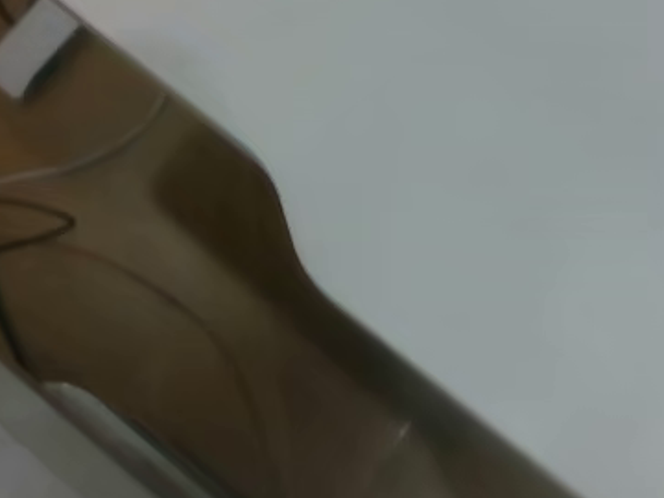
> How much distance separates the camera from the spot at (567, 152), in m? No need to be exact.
roughly 0.39 metres
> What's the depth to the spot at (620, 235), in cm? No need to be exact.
roughly 38 centimetres
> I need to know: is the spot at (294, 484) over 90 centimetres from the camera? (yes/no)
yes
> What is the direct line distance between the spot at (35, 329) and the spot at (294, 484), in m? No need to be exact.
roughly 0.35 metres
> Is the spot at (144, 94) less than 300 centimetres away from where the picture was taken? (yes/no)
yes
